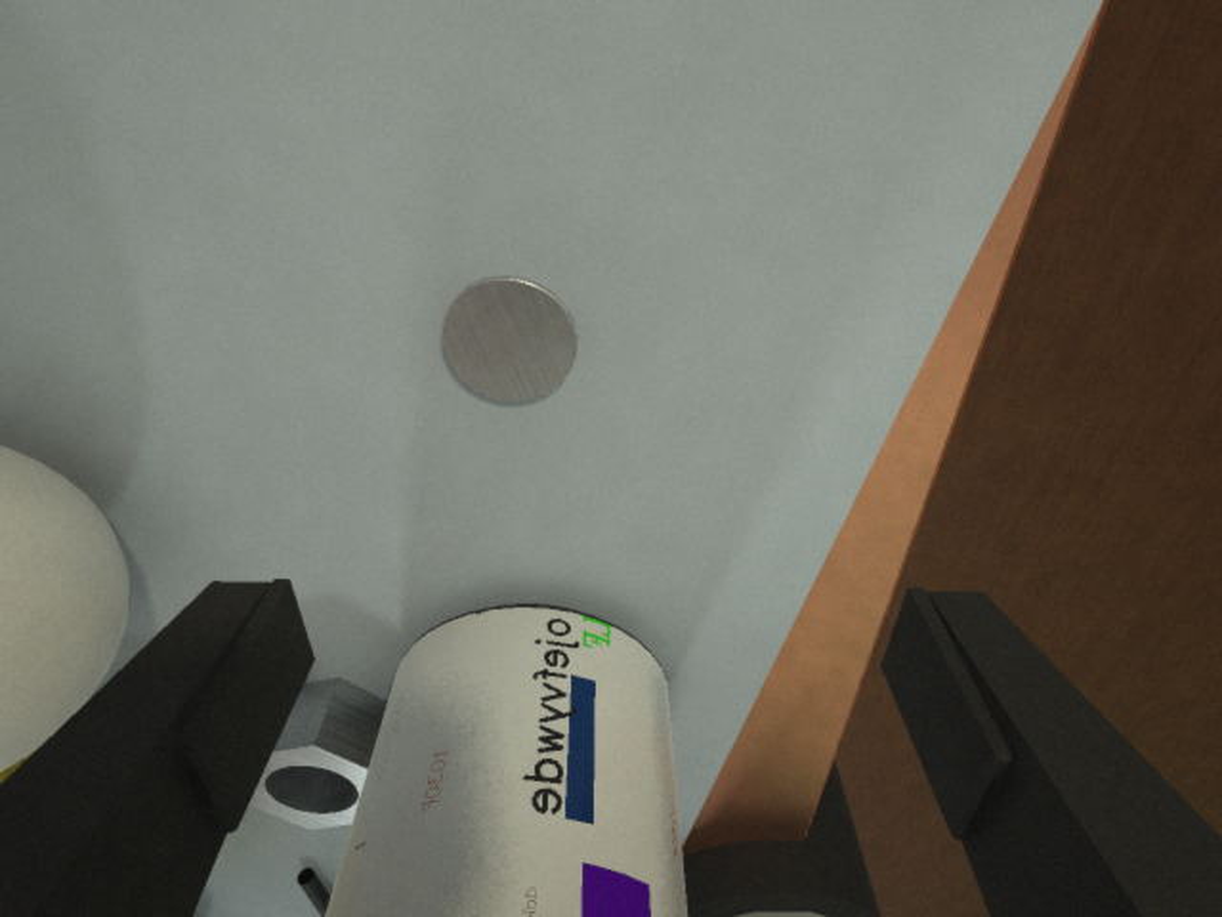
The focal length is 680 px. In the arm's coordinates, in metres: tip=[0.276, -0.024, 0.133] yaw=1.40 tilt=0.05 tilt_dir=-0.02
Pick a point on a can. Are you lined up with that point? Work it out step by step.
Can: pixel (520, 776)
Going straight down, the gripper lands at: (601, 370)
Gap right in the image: about -0.015 m
Gap up in the image: about -0.062 m
Image right, in the arm's axes = (cos(yaw), sin(yaw)) = (cos(1.40), sin(1.40)) = (0.170, 0.985)
Image up, in the arm's axes = (-sin(yaw), cos(yaw)) = (-0.985, 0.170)
Move = gap right * image right + gap up * image up = -0.015 * (0.170, 0.985) + (-0.062) * (-0.985, 0.170) = (0.059, -0.025) m
Goal = tip + move = (0.276, -0.024) + (0.059, -0.025) = (0.335, -0.049) m
Distance to move = sqrt(0.059^2 + (-0.025)^2) = 0.064 m
Lined up (within 0.02 m)? 0.064 >= 0.02, so no
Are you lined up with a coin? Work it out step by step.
Coin: pixel (510, 339)
Going straight down, the gripper lands at: (601, 370)
Gap right in the image: about -0.017 m
Gap up in the image: about 0.007 m
Image right, in the arm's axes = (cos(yaw), sin(yaw)) = (cos(1.40), sin(1.40)) = (0.170, 0.985)
Image up, in the arm's axes = (-sin(yaw), cos(yaw)) = (-0.985, 0.170)
Move = gap right * image right + gap up * image up = -0.017 * (0.170, 0.985) + 0.007 * (-0.985, 0.170) = (-0.010, -0.016) m
Goal = tip + move = (0.276, -0.024) + (-0.010, -0.016) = (0.266, -0.040) m
Distance to move = sqrt((-0.010)^2 + (-0.016)^2) = 0.019 m
Lined up (within 0.02 m)? 0.019 < 0.02, so yes
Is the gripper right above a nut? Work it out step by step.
Nut: pixel (327, 740)
Going straight down, the gripper lands at: (601, 370)
Gap right in the image: about -0.069 m
Gap up in the image: about -0.099 m
Image right, in the arm's axes = (cos(yaw), sin(yaw)) = (cos(1.40), sin(1.40)) = (0.170, 0.985)
Image up, in the arm's axes = (-sin(yaw), cos(yaw)) = (-0.985, 0.170)
Move = gap right * image right + gap up * image up = -0.069 * (0.170, 0.985) + (-0.099) * (-0.985, 0.170) = (0.086, -0.085) m
Goal = tip + move = (0.276, -0.024) + (0.086, -0.085) = (0.362, -0.109) m
Distance to move = sqrt(0.086^2 + (-0.085)^2) = 0.121 m
Lined up (within 0.02 m)? 0.121 >= 0.02, so no
